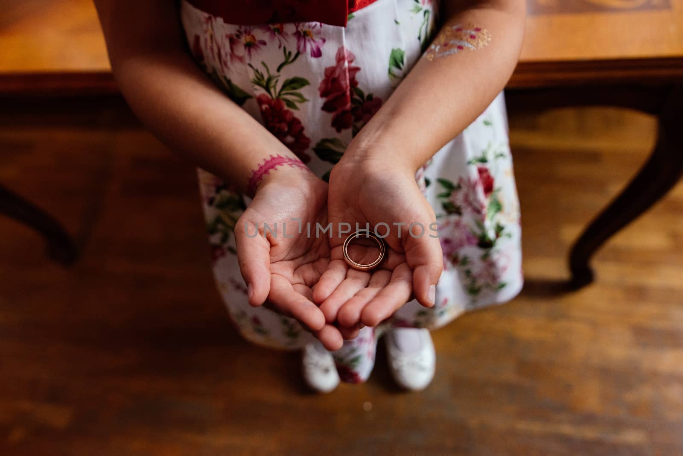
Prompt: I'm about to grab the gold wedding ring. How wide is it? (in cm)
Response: 2.1 centimeters

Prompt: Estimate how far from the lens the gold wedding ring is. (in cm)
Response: 32.0 centimeters

